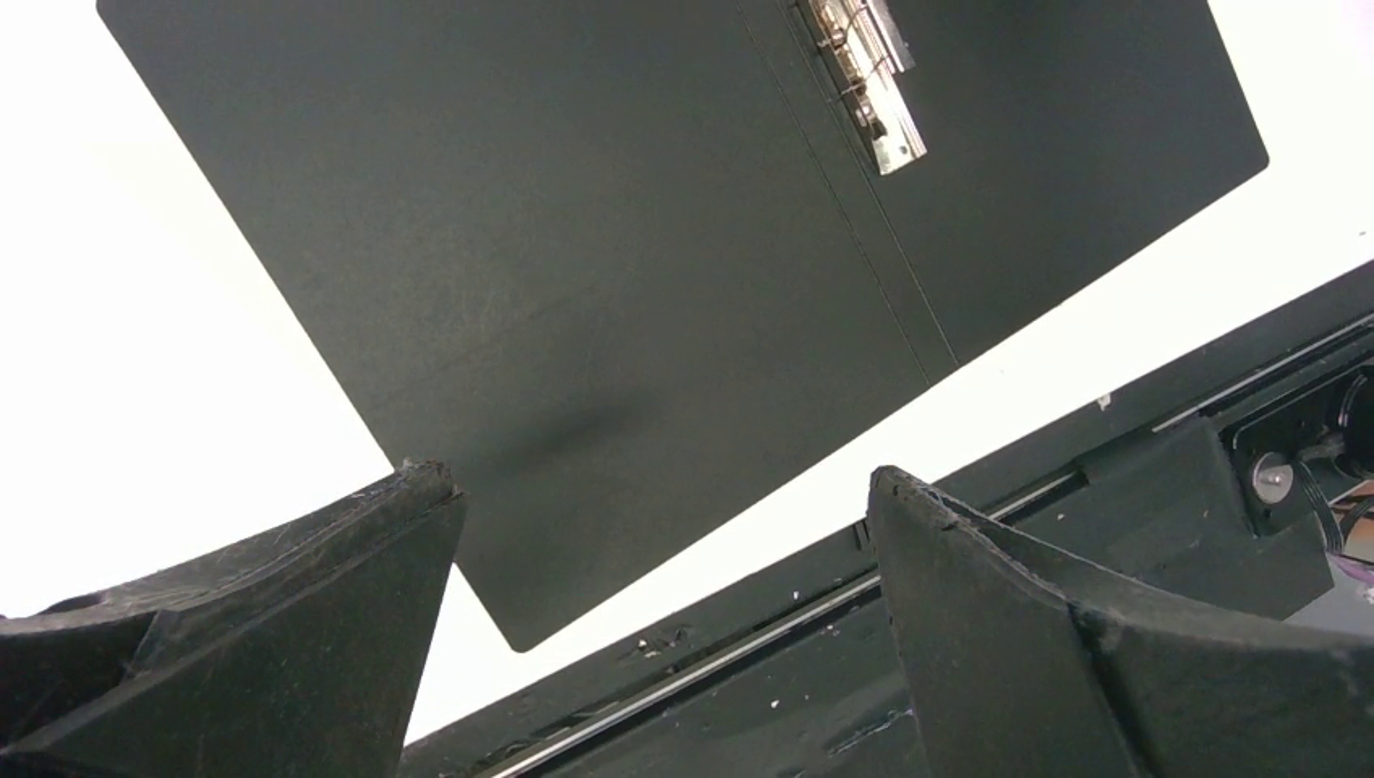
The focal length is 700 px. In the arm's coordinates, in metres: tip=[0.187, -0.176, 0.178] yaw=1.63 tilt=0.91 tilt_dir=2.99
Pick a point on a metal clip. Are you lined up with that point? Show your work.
Metal clip: pixel (861, 44)
Going straight down, the gripper lands at: (575, 432)
Error right in the picture ≈ 0.132 m
Error up in the picture ≈ 0.186 m
Picture right, in the arm's axes = (cos(yaw), sin(yaw)) = (cos(1.63), sin(1.63)) = (-0.059, 0.998)
Picture up, in the arm's axes = (-sin(yaw), cos(yaw)) = (-0.998, -0.059)
Move = error right × picture right + error up × picture up = 0.132 × (-0.059, 0.998) + 0.186 × (-0.998, -0.059) = (-0.193, 0.121) m
Target = tip + move = (0.187, -0.176) + (-0.193, 0.121) = (-0.006, -0.055) m
Distance to move = √((-0.193)² + 0.121²) = 0.228 m
Lined up (within 0.02 m)? 0.228 ≥ 0.02, so no
